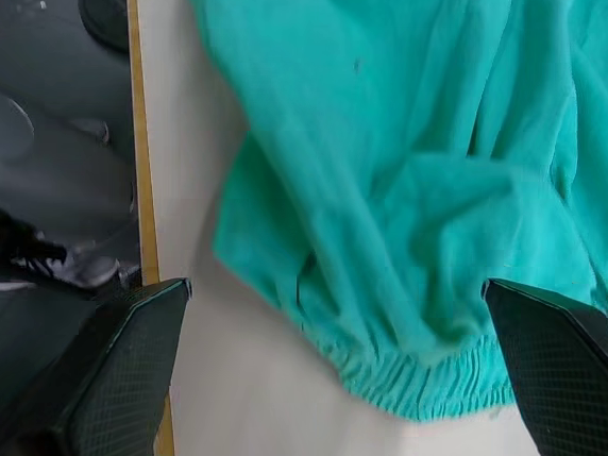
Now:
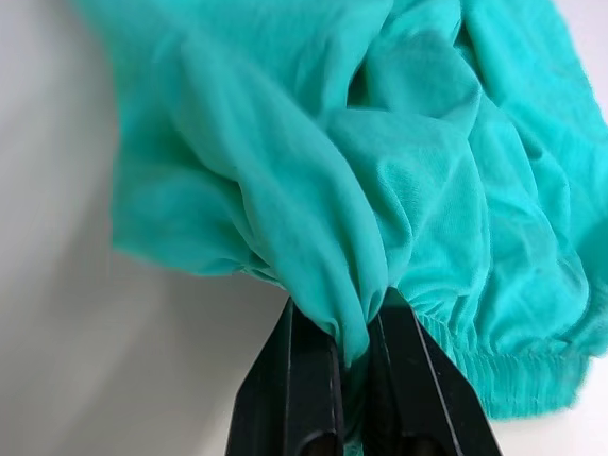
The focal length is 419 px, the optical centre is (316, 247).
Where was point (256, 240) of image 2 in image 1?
moved
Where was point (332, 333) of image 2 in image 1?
moved
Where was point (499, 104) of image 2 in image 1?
out of view
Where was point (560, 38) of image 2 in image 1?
out of view
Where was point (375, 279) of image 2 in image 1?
moved
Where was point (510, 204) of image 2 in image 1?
out of view
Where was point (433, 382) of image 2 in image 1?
on the gripper
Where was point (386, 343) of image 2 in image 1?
on the gripper
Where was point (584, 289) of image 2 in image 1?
out of view
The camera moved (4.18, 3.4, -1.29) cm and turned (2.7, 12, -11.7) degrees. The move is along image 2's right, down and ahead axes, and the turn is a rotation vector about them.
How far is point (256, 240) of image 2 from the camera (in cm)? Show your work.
In image 1: it moved, so can't triangulate
Depth ≈ 7.3 cm
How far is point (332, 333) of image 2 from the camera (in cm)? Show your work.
In image 1: it moved, so can't triangulate
Depth ≈ 6.6 cm
